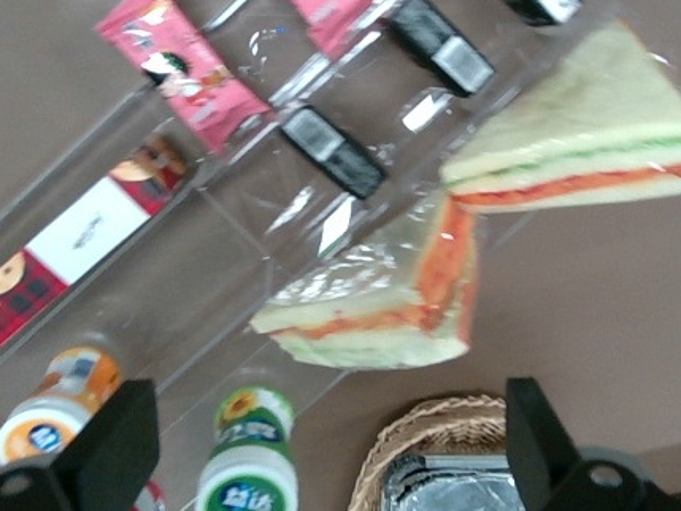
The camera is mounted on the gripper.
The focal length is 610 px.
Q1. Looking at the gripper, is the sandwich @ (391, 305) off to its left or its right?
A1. right

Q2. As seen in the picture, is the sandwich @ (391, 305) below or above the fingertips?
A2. above

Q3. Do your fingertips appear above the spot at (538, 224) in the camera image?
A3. no

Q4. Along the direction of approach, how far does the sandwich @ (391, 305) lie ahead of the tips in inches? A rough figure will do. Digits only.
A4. 6

